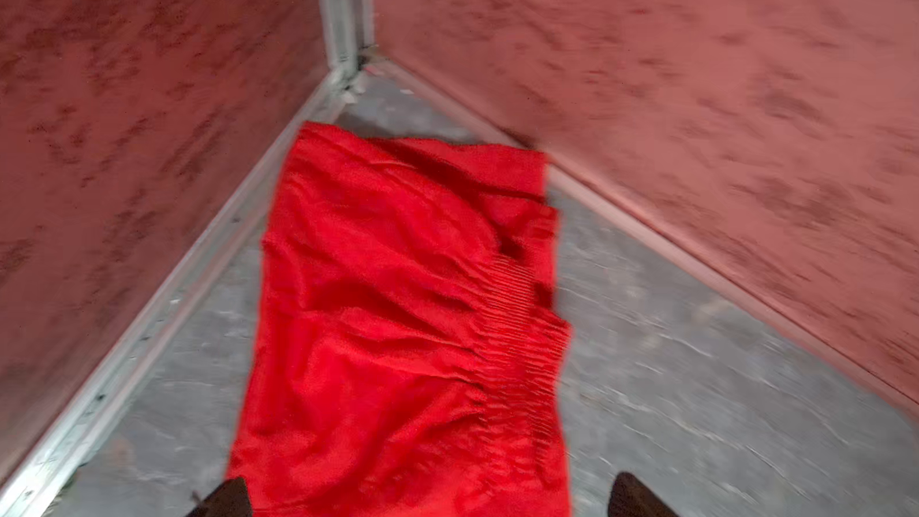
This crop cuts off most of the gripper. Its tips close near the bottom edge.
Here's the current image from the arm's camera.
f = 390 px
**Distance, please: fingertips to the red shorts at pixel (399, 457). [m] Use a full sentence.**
From the fingertips, the distance to the red shorts comes to 0.220m.

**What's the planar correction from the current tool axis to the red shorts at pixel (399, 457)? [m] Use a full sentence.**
Aligning the claw with the red shorts at pixel (399, 457) in the gripper's own frame takes 0.019m to the left and 0.162m down.

